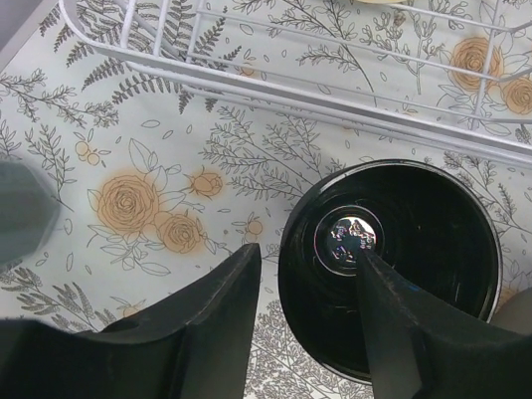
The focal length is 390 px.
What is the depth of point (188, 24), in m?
0.265
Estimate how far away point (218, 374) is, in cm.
8.1
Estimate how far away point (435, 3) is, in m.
0.274
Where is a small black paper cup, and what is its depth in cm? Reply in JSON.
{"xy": [403, 210], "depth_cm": 19.3}
